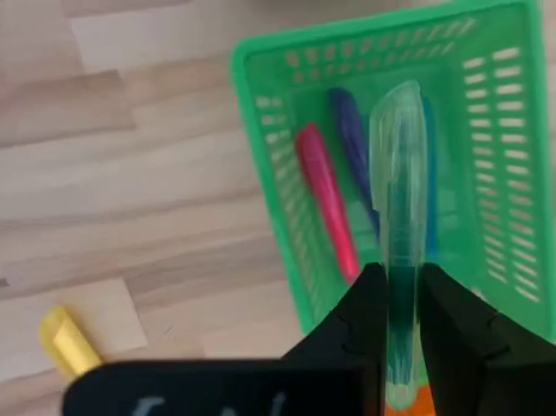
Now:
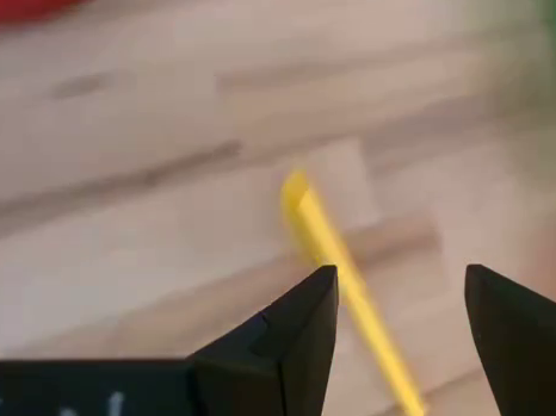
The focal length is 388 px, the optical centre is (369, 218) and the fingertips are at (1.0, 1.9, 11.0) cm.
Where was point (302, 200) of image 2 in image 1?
[57, 335]
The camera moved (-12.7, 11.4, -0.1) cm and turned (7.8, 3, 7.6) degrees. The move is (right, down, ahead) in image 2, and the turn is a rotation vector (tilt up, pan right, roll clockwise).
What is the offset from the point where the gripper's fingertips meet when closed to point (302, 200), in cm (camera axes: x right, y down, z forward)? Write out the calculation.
Same point in image 1: (57, 335)
Lens distortion: small
With the camera's turn undone = (57, 335) rotated by (-7.8, -3, -7.6) degrees = (25, 450)
Parallax in x = 25 − 302 = -277 px
Pixels from centre = 25 − 369 = -344 px
Depth = (focal length × move right − pixels from centre × move ahead) / parallax = (388 × (-12.7) − (-344) × (-0.1)) / (-277) = (-4927.6 − 34.4) / (-277) = -4962 / (-277) = 17.9 cm
Right of the camera = (x − centre x) × depth / focal length = (302 − 369) × 17.9 / 388 = -3.1 cm
Down from the camera = (y − centre y) × depth / focal length = (200 − 218) × 17.9 / 388 = -0.8 cm
Offset = (right, down, depth) − fingertips = (-3.1, -0.8, 17.9) − (1.0, 1.9, 11.0) = (-4.1, -2.7, 6.9) cm
Between the fingers? no
